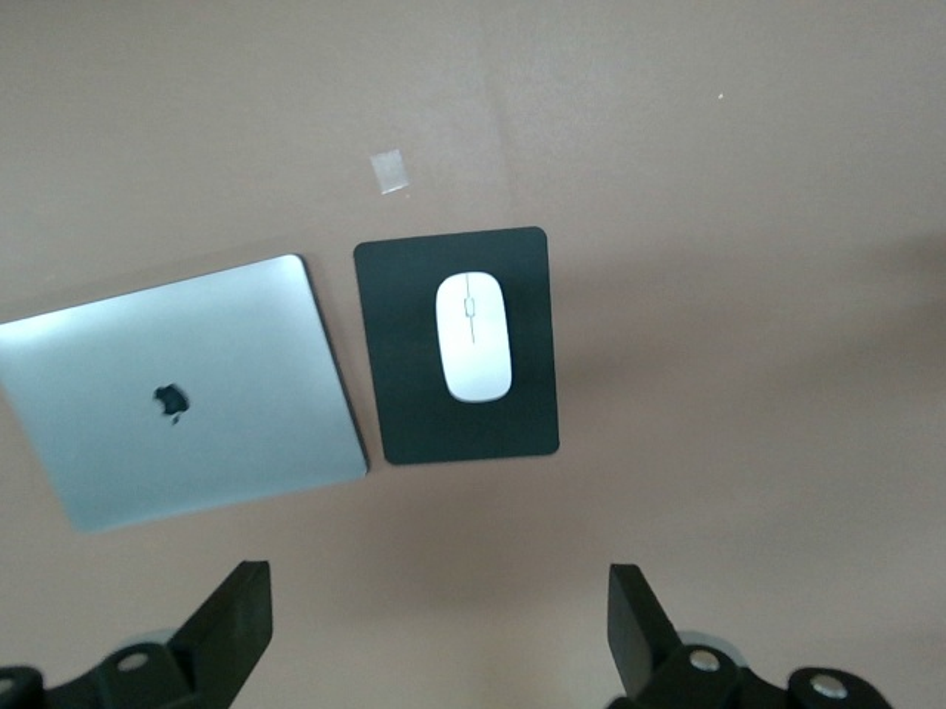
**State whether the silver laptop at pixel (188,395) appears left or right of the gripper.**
Left

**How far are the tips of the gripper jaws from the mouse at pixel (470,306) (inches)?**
13.0 in

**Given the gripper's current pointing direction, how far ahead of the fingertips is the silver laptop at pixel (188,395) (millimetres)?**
352 mm

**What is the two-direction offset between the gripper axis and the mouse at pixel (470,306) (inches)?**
Right: 0.2 in, then up: 3.1 in

